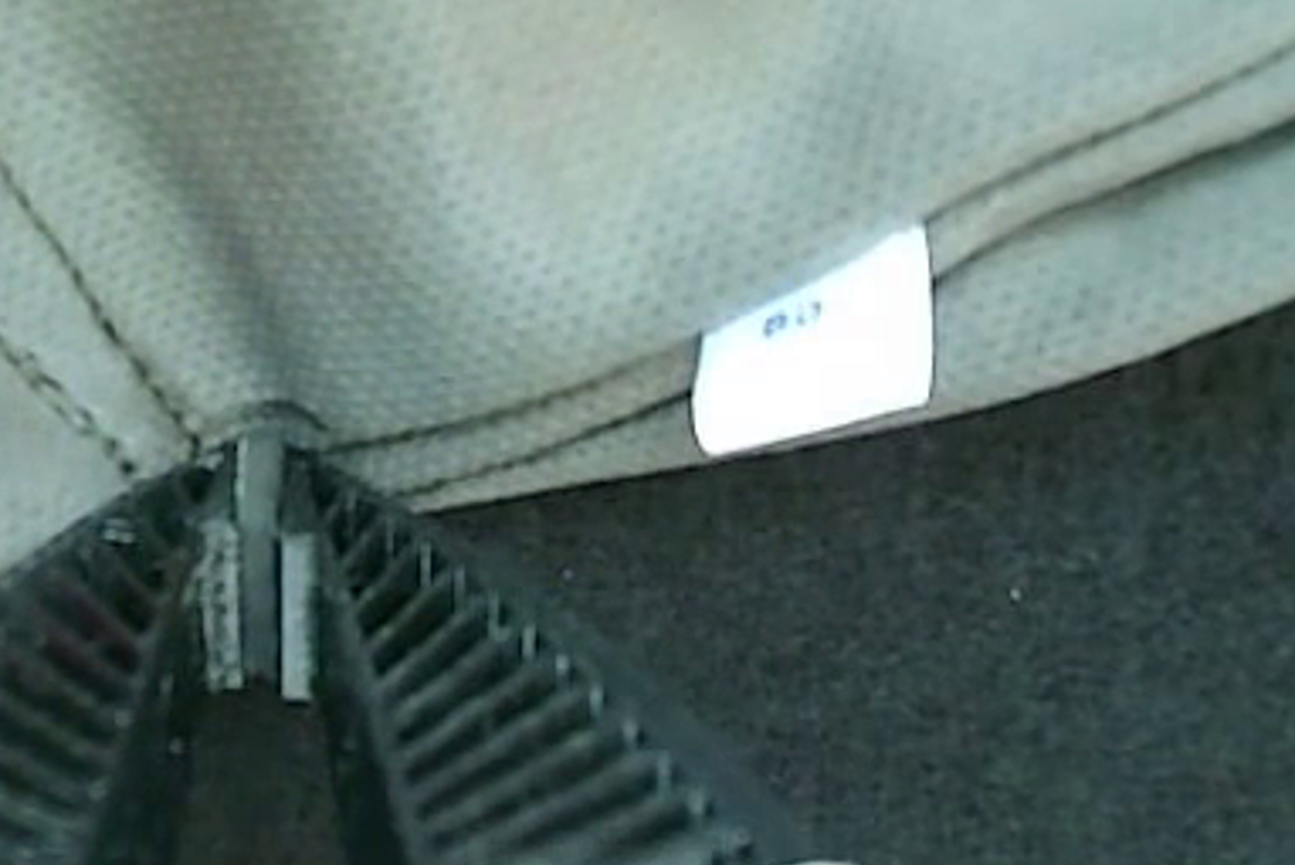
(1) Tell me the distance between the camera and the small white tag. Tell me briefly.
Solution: Estimated at 15.5 cm.
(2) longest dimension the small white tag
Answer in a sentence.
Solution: I'd say 2.5 cm.
